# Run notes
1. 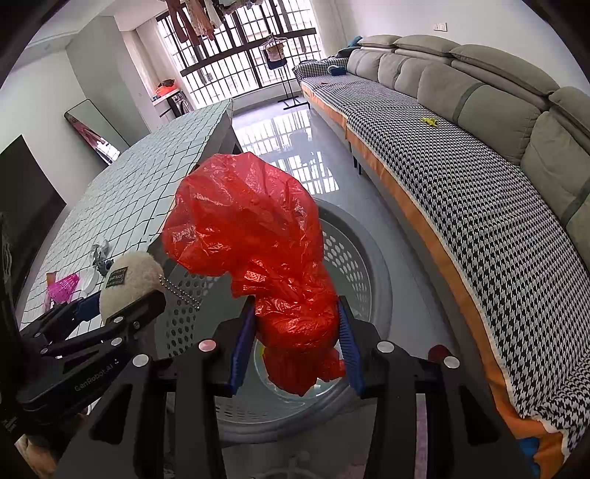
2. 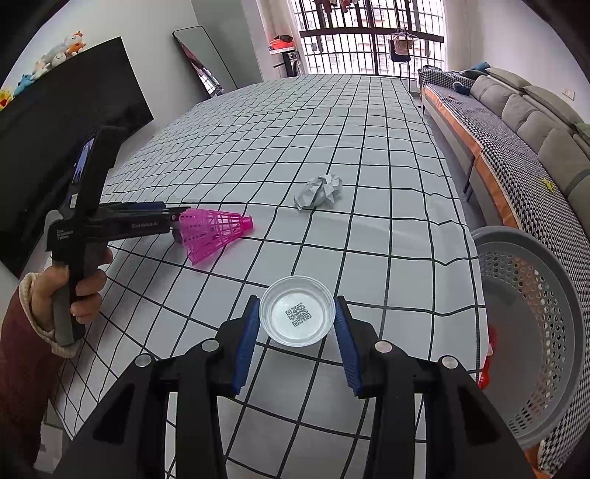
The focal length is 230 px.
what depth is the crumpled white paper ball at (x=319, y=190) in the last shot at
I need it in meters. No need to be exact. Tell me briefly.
Roughly 0.22m.
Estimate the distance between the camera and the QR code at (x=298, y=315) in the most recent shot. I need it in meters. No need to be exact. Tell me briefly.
Roughly 0.12m from the viewpoint.
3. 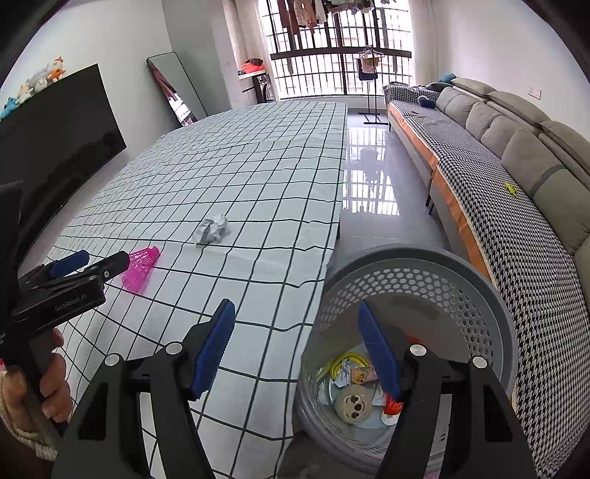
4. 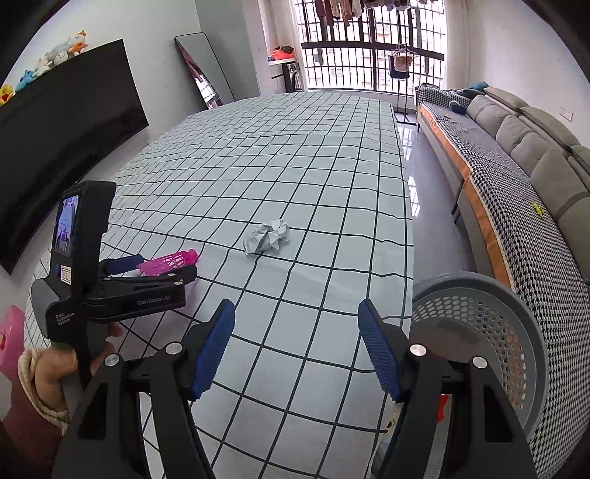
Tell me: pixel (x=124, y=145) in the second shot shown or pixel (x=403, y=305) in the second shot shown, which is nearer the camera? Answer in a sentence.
Pixel (x=403, y=305) in the second shot shown is in front.
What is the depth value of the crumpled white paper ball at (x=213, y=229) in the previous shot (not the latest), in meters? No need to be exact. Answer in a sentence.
The crumpled white paper ball at (x=213, y=229) in the previous shot (not the latest) sits about 0.27m away.
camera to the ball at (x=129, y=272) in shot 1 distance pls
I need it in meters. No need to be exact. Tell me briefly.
Somewhere near 0.13m.
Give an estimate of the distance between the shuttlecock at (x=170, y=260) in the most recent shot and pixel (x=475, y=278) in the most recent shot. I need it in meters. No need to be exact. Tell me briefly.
Approximately 0.36m.
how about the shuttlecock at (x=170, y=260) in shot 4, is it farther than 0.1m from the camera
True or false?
true
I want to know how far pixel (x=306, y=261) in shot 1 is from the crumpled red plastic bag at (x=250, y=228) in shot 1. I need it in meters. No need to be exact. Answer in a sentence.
It comes to 0.03m.
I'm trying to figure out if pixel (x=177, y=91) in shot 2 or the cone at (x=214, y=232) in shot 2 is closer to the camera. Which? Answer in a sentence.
I'd say the cone at (x=214, y=232) in shot 2.
